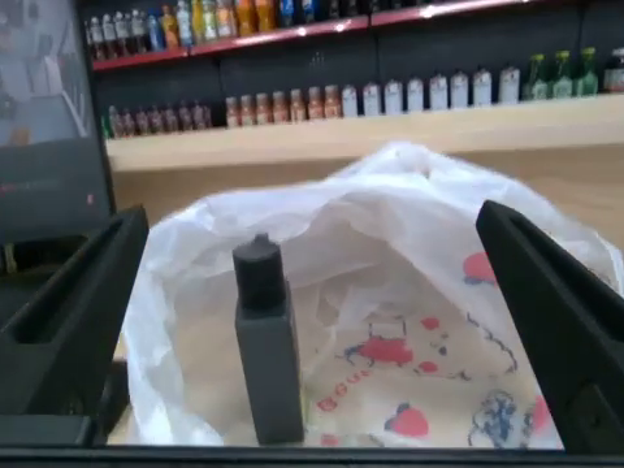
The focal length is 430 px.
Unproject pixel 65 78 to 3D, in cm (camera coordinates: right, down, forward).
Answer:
(-25.1, -15.8, 41.6)

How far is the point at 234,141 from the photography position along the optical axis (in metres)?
0.443

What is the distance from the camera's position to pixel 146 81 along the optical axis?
1968 millimetres

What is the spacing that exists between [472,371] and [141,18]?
190.3cm

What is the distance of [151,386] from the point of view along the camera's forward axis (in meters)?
0.228

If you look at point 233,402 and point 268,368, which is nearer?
point 268,368

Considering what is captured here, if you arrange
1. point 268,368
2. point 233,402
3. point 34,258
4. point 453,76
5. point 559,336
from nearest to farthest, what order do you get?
point 559,336 < point 268,368 < point 233,402 < point 34,258 < point 453,76

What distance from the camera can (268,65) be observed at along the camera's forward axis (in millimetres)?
1877

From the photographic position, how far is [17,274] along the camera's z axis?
56.7 cm

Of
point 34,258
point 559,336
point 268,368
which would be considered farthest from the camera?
point 34,258

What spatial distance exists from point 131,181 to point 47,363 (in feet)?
1.629

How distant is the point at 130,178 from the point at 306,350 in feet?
1.023

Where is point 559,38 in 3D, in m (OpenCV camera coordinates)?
(0.927, -0.735, 1.649)

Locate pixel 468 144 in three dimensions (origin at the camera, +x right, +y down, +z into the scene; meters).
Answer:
(0.127, -0.073, 0.355)

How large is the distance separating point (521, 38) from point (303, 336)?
173.2 centimetres

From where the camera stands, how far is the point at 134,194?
0.532 meters

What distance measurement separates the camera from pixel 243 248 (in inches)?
10.78

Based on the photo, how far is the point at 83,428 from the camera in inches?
2.29

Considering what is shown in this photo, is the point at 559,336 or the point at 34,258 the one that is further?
the point at 34,258

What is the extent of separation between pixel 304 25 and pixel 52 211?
1.491 meters

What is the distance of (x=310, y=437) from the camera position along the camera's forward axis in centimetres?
29.3

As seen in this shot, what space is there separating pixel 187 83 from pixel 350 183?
1862 millimetres

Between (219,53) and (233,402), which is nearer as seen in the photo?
(233,402)
